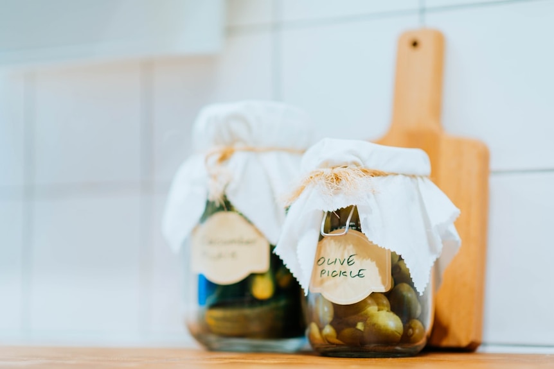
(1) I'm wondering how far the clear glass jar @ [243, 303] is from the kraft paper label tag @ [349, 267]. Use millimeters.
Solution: 123 millimeters
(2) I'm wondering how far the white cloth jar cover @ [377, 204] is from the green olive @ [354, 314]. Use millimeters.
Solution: 90 millimeters
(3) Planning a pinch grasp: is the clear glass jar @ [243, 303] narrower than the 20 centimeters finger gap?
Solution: Yes
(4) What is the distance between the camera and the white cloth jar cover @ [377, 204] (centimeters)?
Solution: 86.0 centimeters
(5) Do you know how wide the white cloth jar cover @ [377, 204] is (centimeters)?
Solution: 13.2 centimeters
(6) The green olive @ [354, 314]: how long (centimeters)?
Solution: 3.8 centimeters
